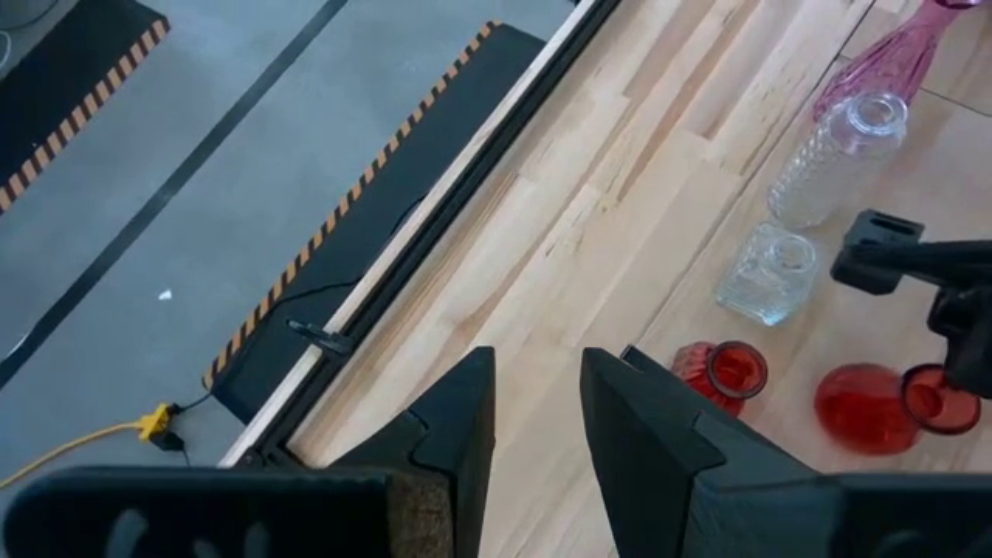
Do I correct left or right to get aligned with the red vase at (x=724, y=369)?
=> right
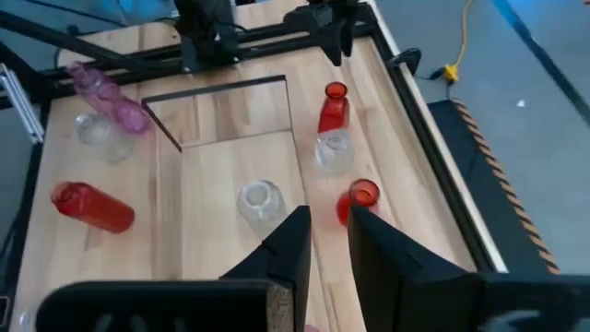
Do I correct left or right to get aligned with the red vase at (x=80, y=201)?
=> left
